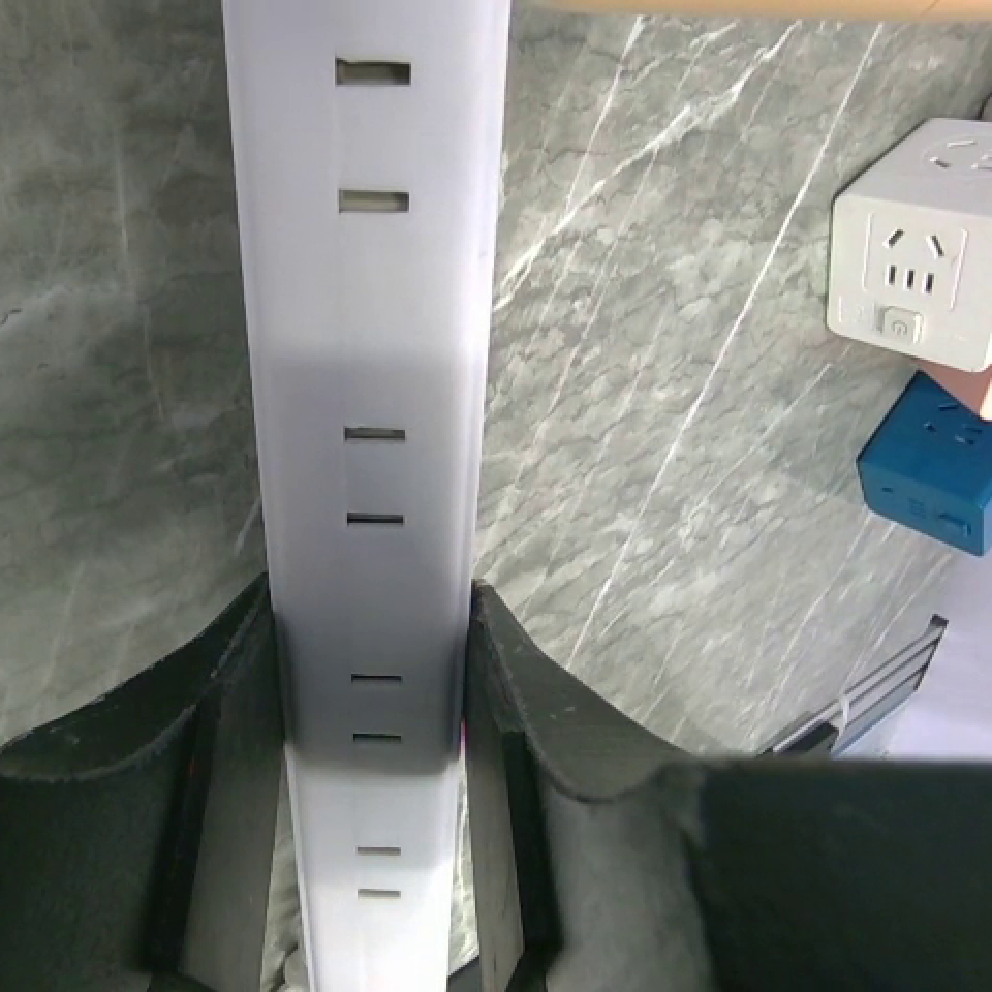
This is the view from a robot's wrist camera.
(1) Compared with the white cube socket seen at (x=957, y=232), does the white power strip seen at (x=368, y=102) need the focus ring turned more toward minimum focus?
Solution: Yes
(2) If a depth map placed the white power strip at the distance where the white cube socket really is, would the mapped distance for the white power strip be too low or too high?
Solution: Too high
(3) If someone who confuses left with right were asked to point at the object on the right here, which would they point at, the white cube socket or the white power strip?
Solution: The white power strip
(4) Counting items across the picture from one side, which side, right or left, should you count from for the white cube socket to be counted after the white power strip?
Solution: Left
